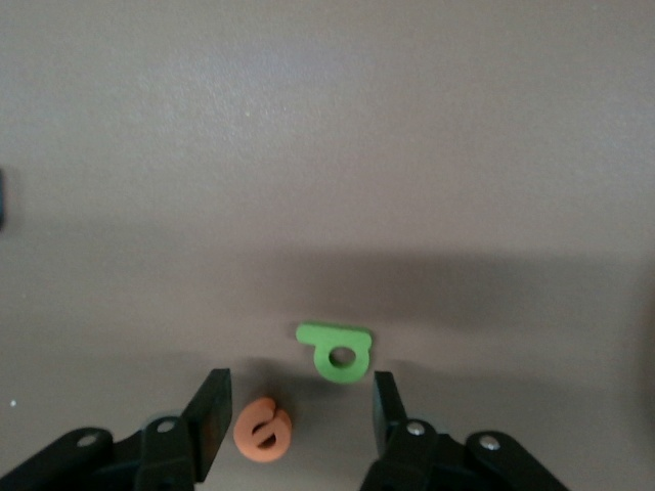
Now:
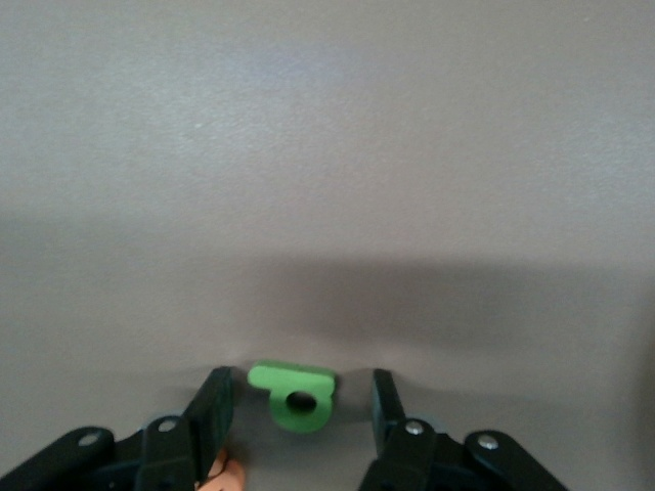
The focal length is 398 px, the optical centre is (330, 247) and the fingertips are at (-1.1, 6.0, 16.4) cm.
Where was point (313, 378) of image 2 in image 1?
[353, 335]
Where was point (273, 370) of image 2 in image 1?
[317, 328]
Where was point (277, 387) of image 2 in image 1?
[321, 342]
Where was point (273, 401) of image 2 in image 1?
[318, 355]
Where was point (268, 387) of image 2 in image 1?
[313, 342]
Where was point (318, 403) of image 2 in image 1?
[357, 356]
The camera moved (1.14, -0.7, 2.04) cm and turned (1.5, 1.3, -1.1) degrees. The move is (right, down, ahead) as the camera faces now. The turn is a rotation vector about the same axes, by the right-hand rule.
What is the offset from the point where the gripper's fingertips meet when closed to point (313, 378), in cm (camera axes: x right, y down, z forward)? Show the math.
Same point in image 1: (353, 335)
Lens distortion: small
Corrected for the turn = (353, 335) rotated by (-1.5, -1.3, 1.1) degrees = (342, 346)
Disparity in y = 346 − 378 = -32 px
Pixels from centre = 346 − 247 = 99 px
Depth = (focal length × move down − pixels from centre × move ahead) / disparity = (398 × (-0.7) − 99 × 2.04) / (-32) = (-278.6 − 201.96) / (-32) = -480.56 / (-32) = 15.0 cm
Right of the camera = (x − centre x) × depth / focal length = (313 − 330) × 15.0 / 398 = -0.6 cm
Down from the camera = (y − centre y) × depth / focal length = (378 − 247) × 15.0 / 398 = 4.9 cm
From the fingertips = (right, down, depth) − fingertips = (-0.6, 4.9, 15.0) − (-1.1, 6.0, 16.4) = (0.5, -1.1, -1.4) cm
Would closing now pinch that exact spot? maybe
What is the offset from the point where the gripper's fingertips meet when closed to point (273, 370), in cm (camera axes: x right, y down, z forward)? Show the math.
Same point in image 1: (317, 328)
Lens distortion: small
Corrected for the turn = (317, 328) rotated by (-1.5, -1.3, 1.1) degrees = (306, 339)
Disparity in x = 306 − 273 = 33 px
Pixels from centre = 306 − 330 = -24 px
Depth = (focal length × move right − pixels from centre × move ahead) / disparity = (398 × 1.14 − (-24) × 2.04) / 33 = (453.72 − (-48.96)) / 33 = 502.68 / 33 = 15.2 cm
Right of the camera = (x − centre x) × depth / focal length = (273 − 330) × 15.2 / 398 = -2.2 cm
Down from the camera = (y − centre y) × depth / focal length = (370 − 247) × 15.2 / 398 = 4.7 cm
From the fingertips = (right, down, depth) − fingertips = (-2.2, 4.7, 15.2) − (-1.1, 6.0, 16.4) = (-1.1, -1.3, -1.2) cm
Would closing now pinch that exact spot? maybe
